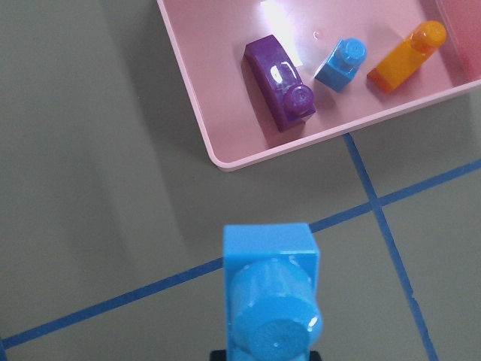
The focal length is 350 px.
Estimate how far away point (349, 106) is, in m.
0.38
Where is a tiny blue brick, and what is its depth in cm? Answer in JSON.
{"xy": [338, 71], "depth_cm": 34.4}
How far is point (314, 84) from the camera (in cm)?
38.2
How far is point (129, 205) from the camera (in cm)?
35.4
